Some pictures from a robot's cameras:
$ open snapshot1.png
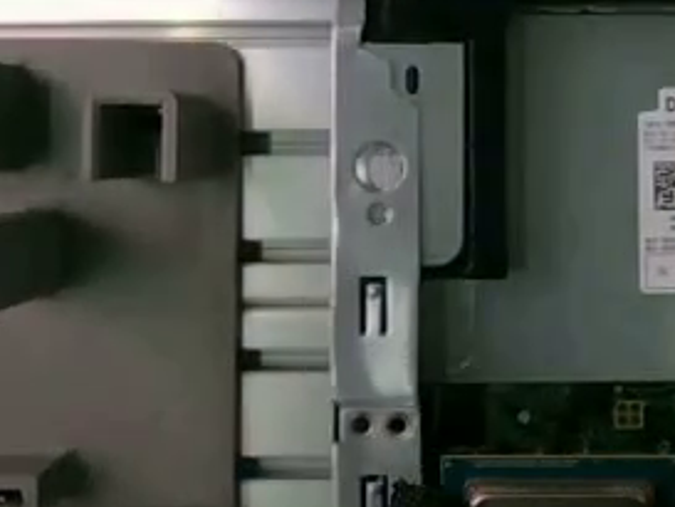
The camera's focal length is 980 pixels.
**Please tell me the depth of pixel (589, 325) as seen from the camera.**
7.8 inches

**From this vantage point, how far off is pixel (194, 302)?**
14.6 inches

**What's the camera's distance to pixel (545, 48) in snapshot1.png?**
7.6 inches

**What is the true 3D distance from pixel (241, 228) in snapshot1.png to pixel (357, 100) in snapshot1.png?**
7.3 inches

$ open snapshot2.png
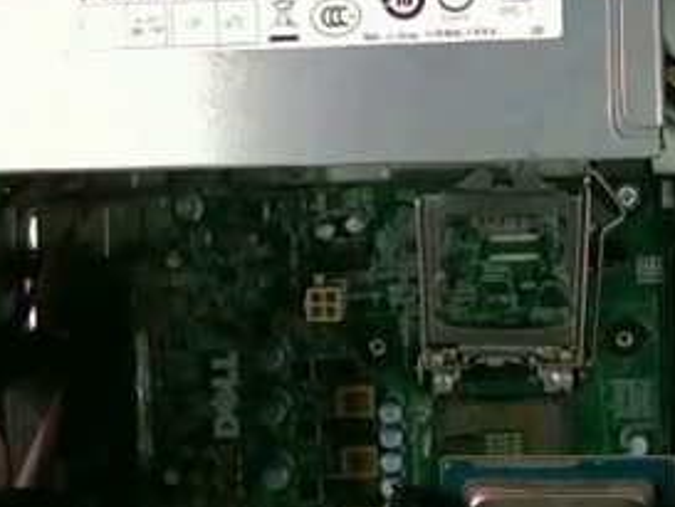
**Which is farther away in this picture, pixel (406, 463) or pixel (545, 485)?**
Pixel (406, 463)

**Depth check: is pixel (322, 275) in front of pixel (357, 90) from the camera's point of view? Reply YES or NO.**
NO

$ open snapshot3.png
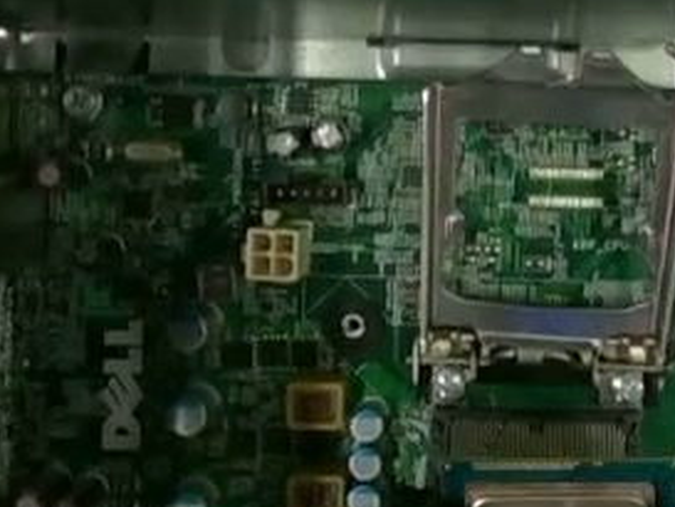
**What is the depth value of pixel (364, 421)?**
7.9 inches

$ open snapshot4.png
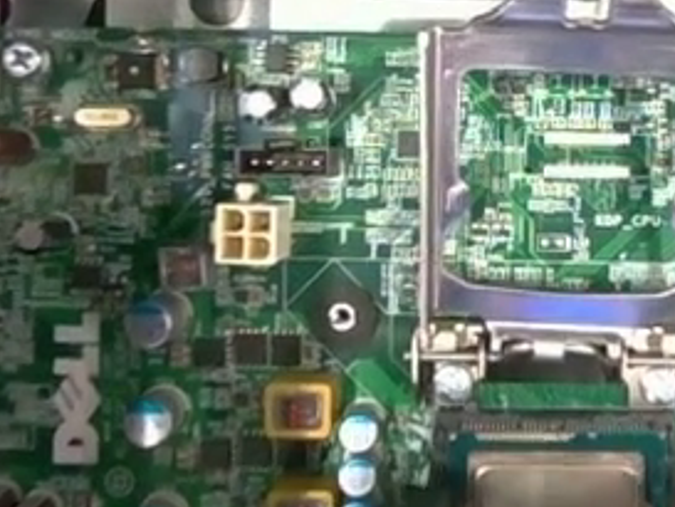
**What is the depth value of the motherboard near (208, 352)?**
7.1 inches

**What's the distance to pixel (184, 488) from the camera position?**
7.3 inches

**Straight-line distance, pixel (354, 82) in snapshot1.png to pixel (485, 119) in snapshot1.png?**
1.0 inches

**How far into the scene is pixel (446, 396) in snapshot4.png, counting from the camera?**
6.8 inches

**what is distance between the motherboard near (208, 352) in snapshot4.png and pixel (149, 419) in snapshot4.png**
0.6 inches

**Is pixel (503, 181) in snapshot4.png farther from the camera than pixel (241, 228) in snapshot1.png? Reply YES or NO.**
NO

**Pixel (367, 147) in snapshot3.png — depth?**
7.9 inches

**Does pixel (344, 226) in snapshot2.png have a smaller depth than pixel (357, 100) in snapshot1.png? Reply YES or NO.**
NO

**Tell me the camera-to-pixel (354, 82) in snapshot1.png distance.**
7.3 inches

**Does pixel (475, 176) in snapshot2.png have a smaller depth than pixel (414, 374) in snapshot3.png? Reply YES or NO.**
NO

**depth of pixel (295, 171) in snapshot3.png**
7.9 inches

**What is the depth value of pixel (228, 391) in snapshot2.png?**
12.4 inches

